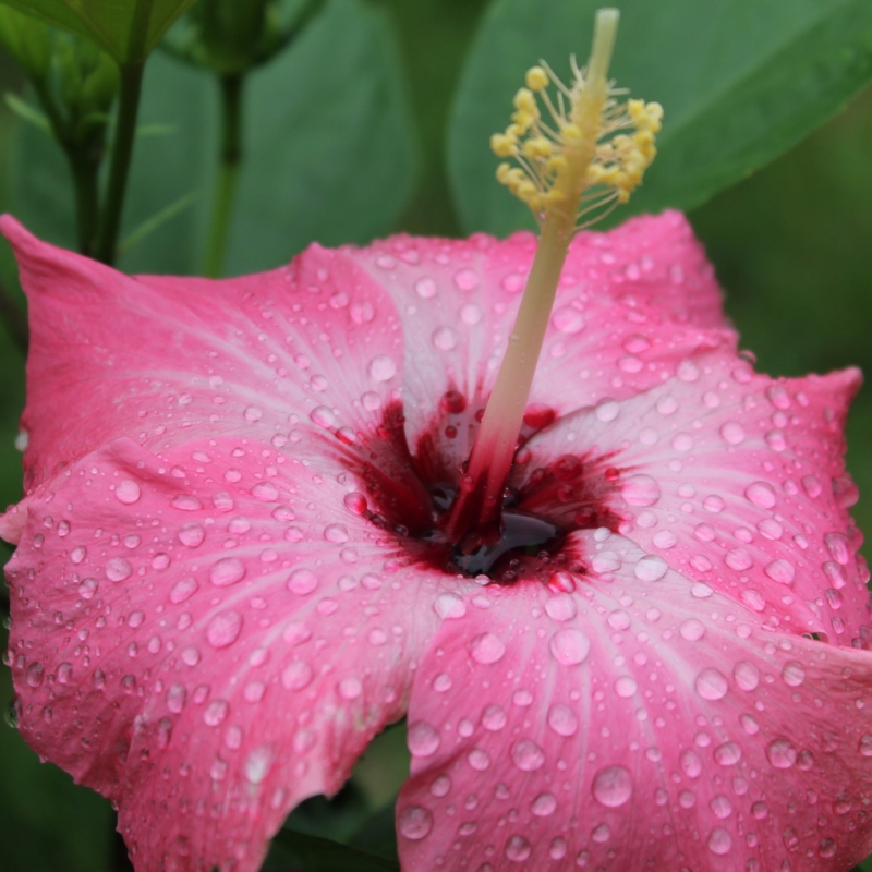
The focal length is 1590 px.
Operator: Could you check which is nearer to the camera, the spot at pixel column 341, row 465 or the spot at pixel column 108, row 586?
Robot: The spot at pixel column 108, row 586
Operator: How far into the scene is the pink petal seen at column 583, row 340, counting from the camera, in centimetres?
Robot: Roughly 23.2 cm
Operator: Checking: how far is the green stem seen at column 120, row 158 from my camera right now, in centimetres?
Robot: Roughly 22.0 cm
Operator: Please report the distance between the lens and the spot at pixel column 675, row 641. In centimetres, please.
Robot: Roughly 18.6 cm
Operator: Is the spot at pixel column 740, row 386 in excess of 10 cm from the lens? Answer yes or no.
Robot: Yes
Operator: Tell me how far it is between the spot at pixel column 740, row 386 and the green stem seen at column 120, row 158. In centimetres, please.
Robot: Roughly 9.1 cm
